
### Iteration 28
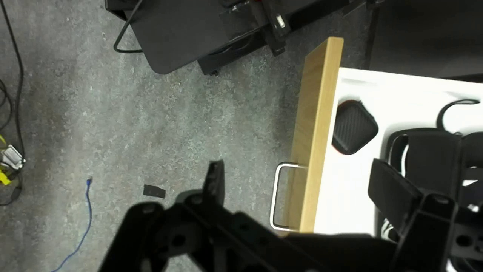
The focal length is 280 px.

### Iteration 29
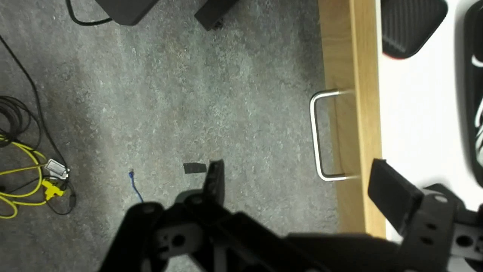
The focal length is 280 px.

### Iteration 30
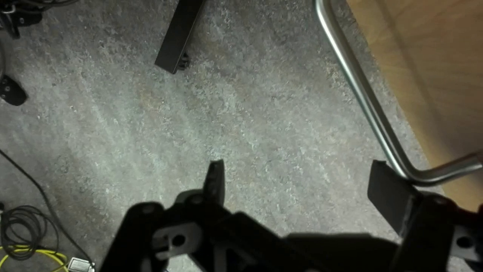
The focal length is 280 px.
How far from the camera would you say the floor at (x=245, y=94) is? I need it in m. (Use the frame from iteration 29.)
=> The camera is 1.098 meters from the floor at (x=245, y=94).
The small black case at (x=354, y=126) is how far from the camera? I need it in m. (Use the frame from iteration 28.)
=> Looks like 0.415 meters.
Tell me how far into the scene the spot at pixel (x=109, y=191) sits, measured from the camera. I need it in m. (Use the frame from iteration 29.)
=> 1.313 meters.
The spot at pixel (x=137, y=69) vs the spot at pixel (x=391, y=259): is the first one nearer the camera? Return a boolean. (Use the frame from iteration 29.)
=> false
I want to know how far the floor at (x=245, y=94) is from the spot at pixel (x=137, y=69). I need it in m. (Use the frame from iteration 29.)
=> roughly 0.448 meters
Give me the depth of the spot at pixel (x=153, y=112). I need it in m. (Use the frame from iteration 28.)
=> It's about 1.208 meters away.
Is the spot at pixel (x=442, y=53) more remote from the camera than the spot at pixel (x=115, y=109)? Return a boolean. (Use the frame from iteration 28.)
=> false
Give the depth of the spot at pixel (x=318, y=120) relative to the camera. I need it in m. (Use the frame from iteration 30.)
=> About 0.898 meters.
